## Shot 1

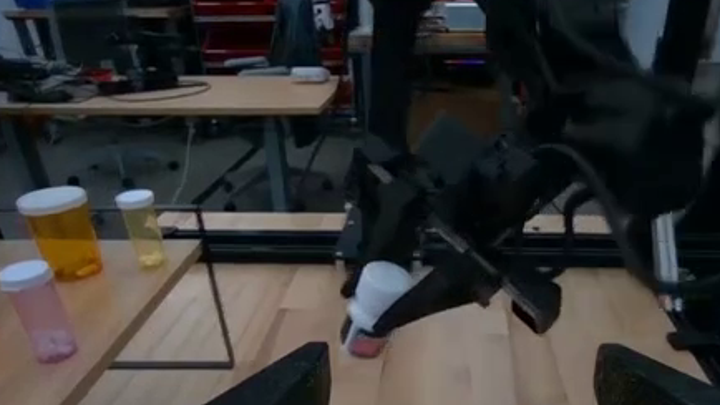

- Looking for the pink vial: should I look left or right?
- Left
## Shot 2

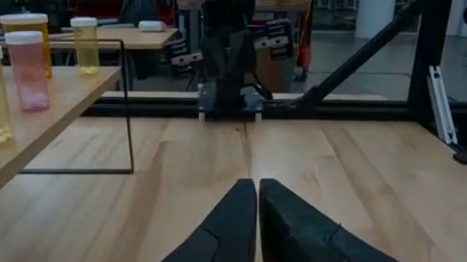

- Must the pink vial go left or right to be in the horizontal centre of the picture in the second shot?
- Right
